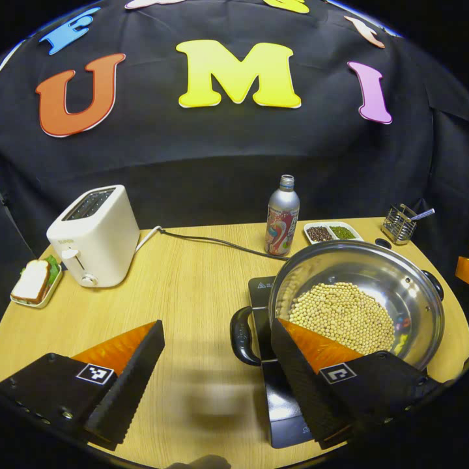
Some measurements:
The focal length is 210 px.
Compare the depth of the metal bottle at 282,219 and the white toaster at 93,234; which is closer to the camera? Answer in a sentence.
The white toaster is nearer the lens.

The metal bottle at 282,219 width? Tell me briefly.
5.8 centimeters wide.

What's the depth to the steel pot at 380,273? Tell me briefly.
26.4 centimeters, roughly.

